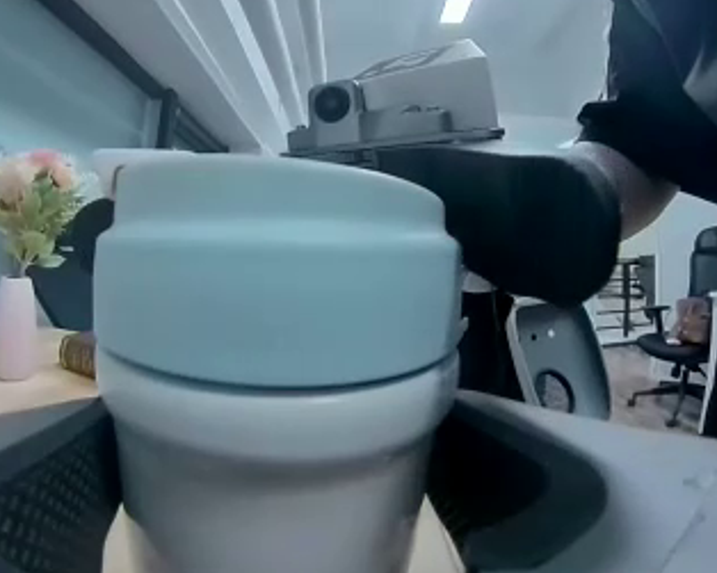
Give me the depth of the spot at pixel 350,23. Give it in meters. 2.798m
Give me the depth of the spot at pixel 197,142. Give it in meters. 1.875m
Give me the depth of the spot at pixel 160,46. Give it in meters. 1.026m
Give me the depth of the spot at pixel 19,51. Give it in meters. 0.559m
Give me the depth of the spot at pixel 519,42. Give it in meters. 3.206m
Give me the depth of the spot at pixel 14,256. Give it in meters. 0.282m
